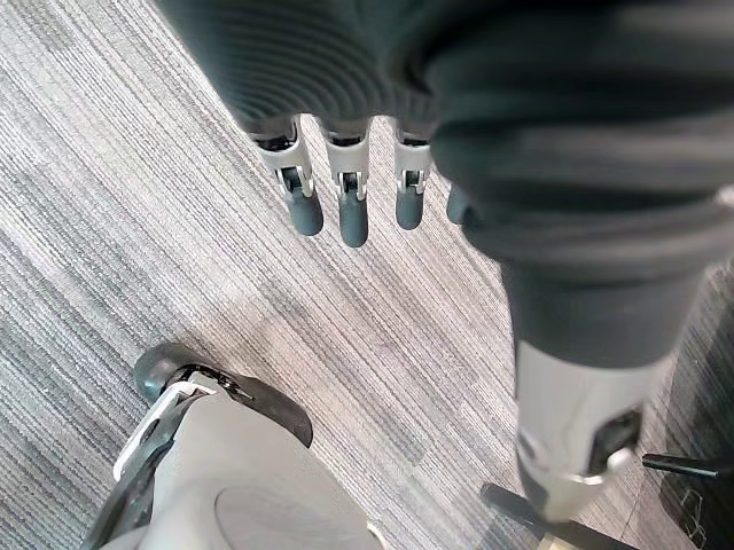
Depth of the spot at column 178, row 212 from the viewer?
(a) 203mm (b) 393mm (c) 760mm (d) 105mm
b
what's the real distance the spot at column 470, row 346 to the spot at column 309, row 283
(a) 83mm (b) 119mm (c) 170mm (d) 243mm
d
Give me the depth of the spot at column 470, row 346.
(a) 492mm (b) 4355mm (c) 1018mm (d) 2105mm
a
Is the spot at column 309, row 283 located more distant from the camera compared to the spot at column 660, row 480?
(a) Yes (b) No
b
is the spot at column 359, row 158 closer than 200mm to the camera
(a) No (b) Yes
b
How far away from the viewer does the spot at column 120, row 251 sit?
(a) 963mm (b) 375mm (c) 601mm
b
